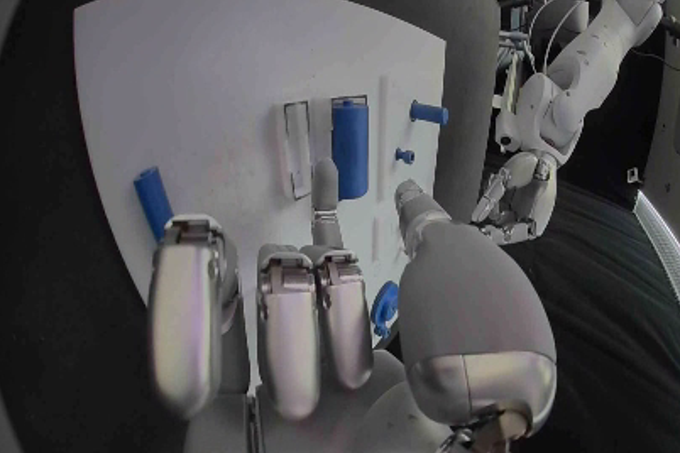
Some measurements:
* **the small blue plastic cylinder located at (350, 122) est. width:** 27 mm
